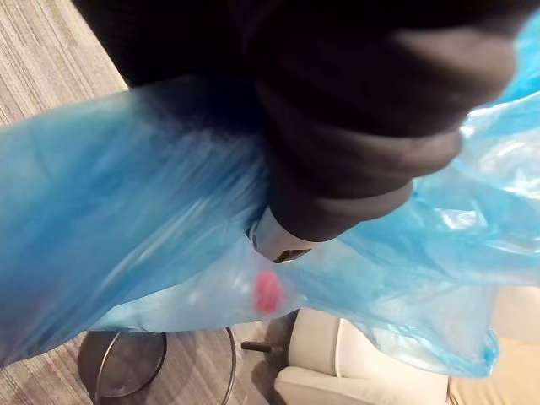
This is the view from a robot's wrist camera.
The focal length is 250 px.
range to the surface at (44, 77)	52.7 cm
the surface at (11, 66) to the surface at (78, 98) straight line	11.5 cm
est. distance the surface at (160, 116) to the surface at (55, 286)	7.8 cm
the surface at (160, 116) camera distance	8.1 cm
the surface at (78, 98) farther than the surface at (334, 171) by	49.9 cm
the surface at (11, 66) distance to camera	49.1 cm
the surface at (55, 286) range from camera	9.8 cm
